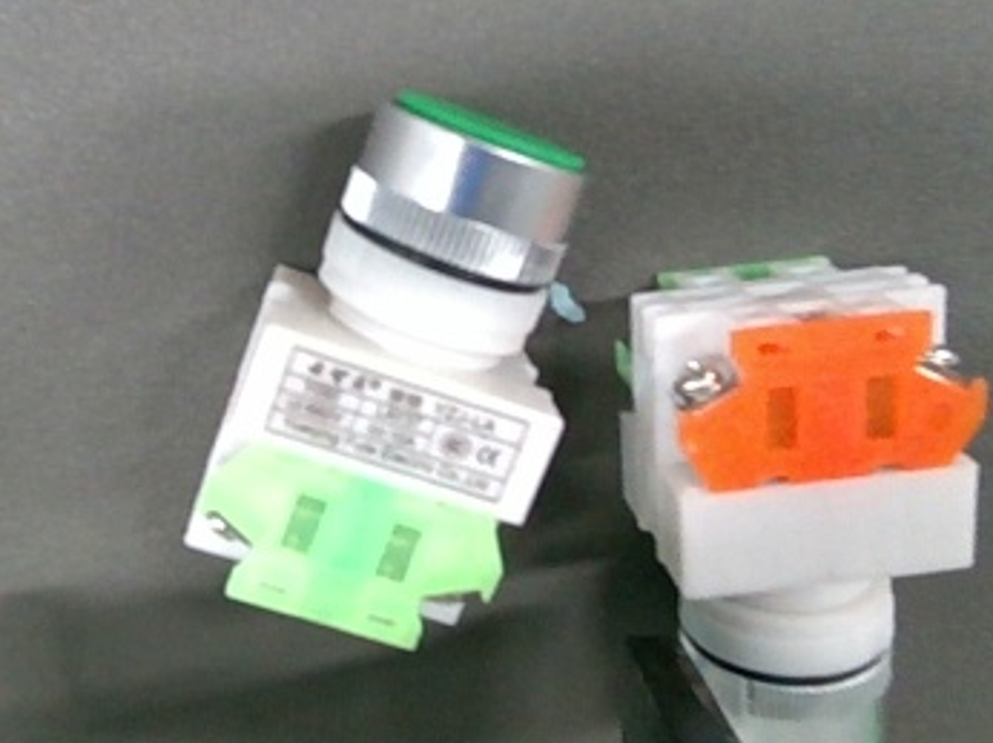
Prompt: Suppose the orange-block switch gets flicked horizontally so it leaves the picture as soon as possible. Does it go right or left?
Response: right

Prompt: If you edit the photo so the orange-block switch and the green block at 348,552 trade places, would the orange-block switch then be on the left or right of the green block at 348,552?
Response: left

Prompt: Sorting the green block at 348,552 and the orange-block switch by pixel row counted from the top, largest first, which ends up first in the list: the orange-block switch or the green block at 348,552?
Response: the green block

